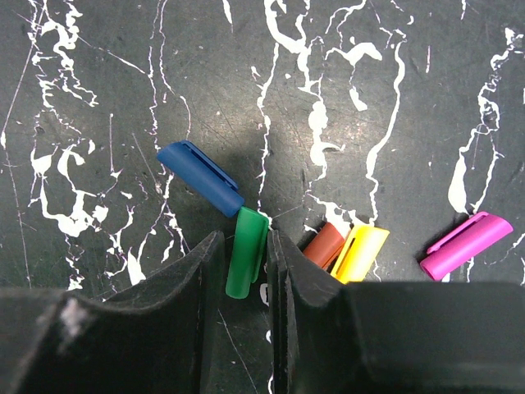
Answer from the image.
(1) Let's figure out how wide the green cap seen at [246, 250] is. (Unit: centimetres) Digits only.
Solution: 1.4
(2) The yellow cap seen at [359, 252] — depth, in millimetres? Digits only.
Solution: 145
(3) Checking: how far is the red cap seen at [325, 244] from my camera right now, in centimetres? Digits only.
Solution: 14.4
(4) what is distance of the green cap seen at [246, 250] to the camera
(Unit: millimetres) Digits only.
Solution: 145
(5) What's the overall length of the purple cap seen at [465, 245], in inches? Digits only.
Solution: 1.6
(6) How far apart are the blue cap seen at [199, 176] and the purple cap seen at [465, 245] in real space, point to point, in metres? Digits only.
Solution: 0.123
